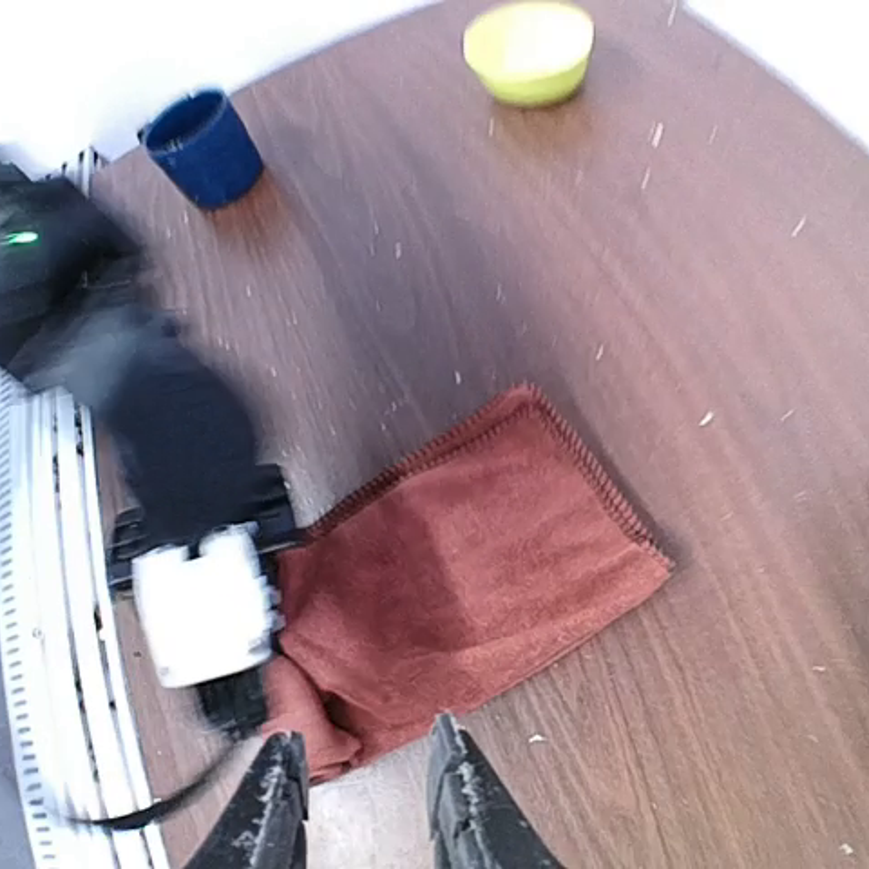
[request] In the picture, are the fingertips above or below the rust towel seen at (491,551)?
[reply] Below
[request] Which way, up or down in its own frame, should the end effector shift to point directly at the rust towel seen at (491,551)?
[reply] Down
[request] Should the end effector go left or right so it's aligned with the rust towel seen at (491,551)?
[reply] Right
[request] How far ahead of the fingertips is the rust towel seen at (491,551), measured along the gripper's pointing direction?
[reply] 8.4 inches
